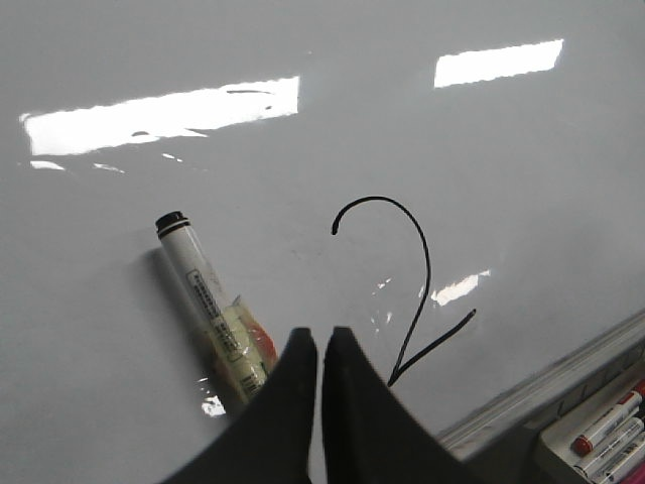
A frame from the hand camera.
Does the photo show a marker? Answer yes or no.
Yes.
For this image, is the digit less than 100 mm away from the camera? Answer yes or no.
No.
